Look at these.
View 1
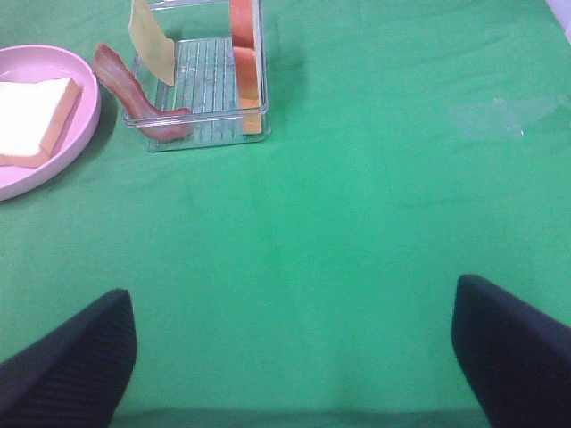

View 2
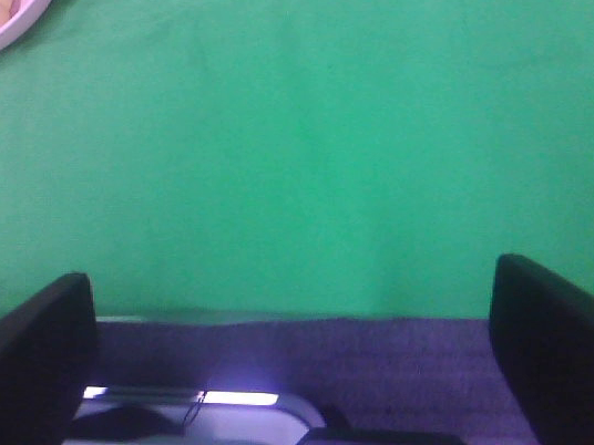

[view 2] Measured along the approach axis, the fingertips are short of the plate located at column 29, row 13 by 0.310m.
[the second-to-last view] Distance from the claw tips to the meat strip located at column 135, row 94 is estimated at 0.351m.
